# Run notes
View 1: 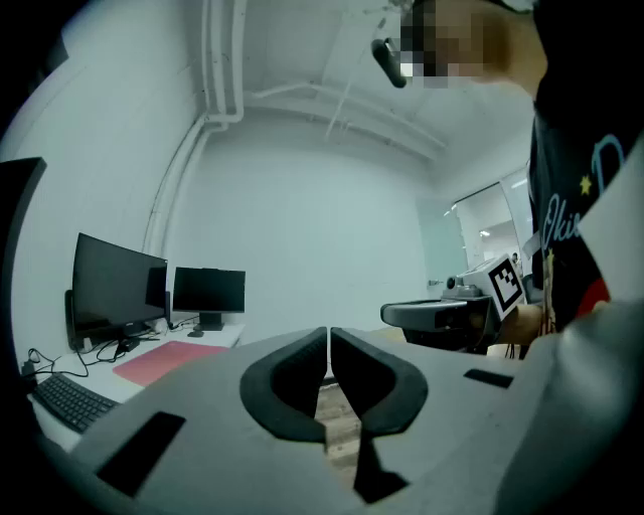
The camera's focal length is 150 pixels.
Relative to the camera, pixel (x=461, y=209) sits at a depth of 6.9 feet.
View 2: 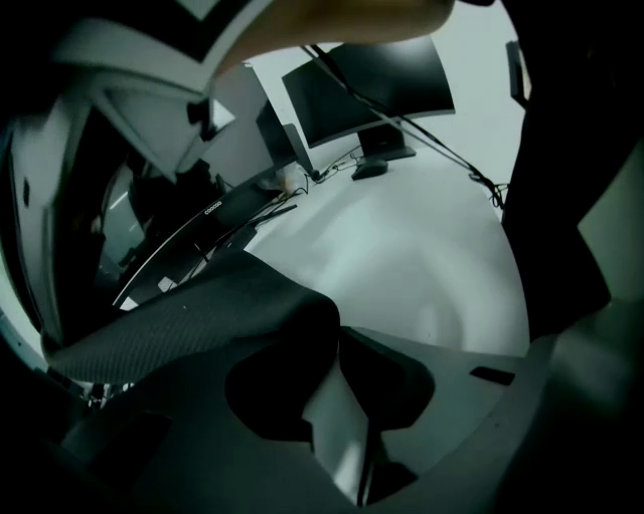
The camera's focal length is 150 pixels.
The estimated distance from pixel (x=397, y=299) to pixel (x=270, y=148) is 1.6 feet.
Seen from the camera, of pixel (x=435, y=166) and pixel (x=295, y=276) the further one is pixel (x=435, y=166).
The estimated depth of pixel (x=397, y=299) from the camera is 0.4 feet.
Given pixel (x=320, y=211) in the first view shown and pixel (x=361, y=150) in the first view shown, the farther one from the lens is pixel (x=361, y=150) in the first view shown.
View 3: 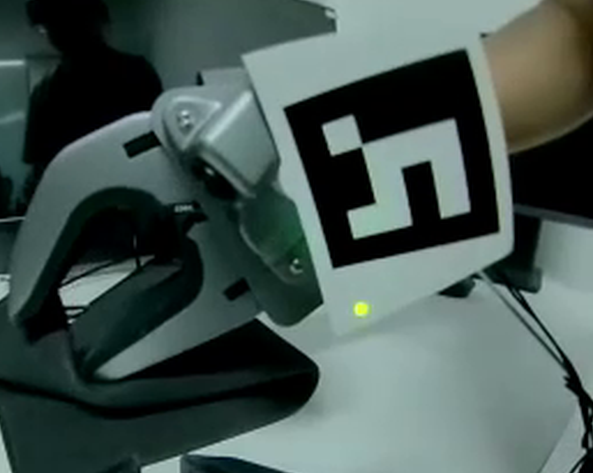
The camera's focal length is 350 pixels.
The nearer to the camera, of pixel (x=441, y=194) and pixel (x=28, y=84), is pixel (x=441, y=194).
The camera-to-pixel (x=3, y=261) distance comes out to 1.3 feet.
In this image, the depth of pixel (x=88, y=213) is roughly 0.4 feet.
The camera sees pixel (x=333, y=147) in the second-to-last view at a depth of 2.3 feet.
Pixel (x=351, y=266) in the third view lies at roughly 0.4 feet from the camera.
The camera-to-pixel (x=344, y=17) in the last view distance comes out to 3.0 feet.
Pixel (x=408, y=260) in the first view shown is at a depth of 6.3 feet.
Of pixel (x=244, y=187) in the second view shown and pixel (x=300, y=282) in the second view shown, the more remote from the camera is pixel (x=244, y=187) in the second view shown.
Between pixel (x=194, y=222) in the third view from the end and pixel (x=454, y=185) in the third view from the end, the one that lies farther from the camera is pixel (x=454, y=185) in the third view from the end.
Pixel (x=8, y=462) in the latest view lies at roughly 0.4 feet from the camera.
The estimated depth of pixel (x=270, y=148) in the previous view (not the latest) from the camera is 1.2 feet.
